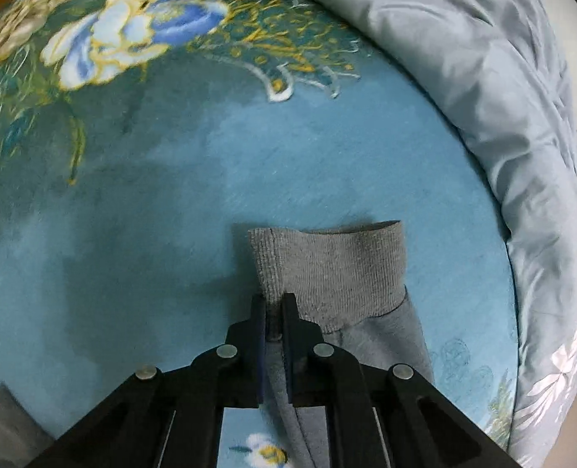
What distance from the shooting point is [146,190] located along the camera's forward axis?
12.4 cm

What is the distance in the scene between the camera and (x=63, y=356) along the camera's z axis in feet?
0.31

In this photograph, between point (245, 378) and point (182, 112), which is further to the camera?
point (182, 112)

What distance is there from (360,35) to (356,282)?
8.76 inches

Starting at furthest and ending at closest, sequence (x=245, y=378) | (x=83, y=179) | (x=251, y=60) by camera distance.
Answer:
(x=251, y=60) > (x=83, y=179) > (x=245, y=378)

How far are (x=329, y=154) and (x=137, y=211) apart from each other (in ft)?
0.39

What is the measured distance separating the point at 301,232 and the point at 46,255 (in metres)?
0.15

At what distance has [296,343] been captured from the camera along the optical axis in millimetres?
91

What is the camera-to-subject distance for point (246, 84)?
148 millimetres

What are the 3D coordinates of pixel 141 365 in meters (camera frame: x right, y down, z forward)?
(-0.079, 0.073, 0.112)

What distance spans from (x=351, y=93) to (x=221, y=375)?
0.19 meters

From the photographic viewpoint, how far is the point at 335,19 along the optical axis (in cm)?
18.1

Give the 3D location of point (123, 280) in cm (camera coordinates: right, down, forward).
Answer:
(-8.7, 2.5, 11.5)

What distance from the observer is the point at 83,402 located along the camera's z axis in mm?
95

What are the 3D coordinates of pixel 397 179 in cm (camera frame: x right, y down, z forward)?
(7.9, -3.9, 17.3)

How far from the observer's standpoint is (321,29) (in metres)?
0.17

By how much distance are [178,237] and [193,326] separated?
48 millimetres

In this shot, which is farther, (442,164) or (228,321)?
(442,164)

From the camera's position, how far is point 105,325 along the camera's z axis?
0.11 metres

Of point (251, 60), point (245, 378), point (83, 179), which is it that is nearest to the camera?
point (245, 378)

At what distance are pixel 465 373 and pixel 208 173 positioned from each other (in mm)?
276

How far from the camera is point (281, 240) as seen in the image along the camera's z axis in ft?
0.45

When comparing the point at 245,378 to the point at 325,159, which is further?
the point at 325,159
